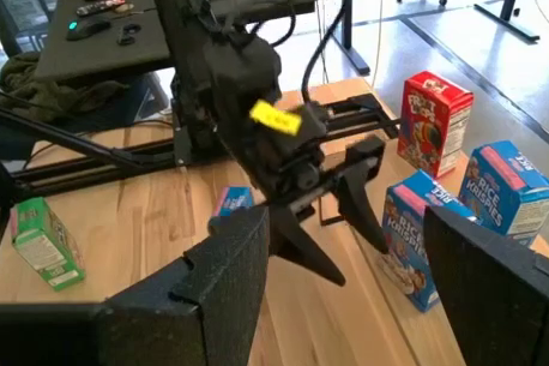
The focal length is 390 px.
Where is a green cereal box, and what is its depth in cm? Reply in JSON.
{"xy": [41, 238], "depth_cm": 50.7}
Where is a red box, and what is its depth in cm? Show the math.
Position in the image: (435, 100)
Opposite edges: (402, 116), (464, 133)
Size in the image = √((464 - 402)² + (133 - 116)²) = 64 px
Physical size ≈ 7.8 cm
Depth = focal length · physical size / size in the image = 390 · 7.8 / 64 = 47.5 cm
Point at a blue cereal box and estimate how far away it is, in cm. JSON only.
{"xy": [507, 193], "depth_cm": 34.0}
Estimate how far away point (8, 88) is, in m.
1.410
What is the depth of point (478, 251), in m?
0.076
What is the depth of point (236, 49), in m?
0.341
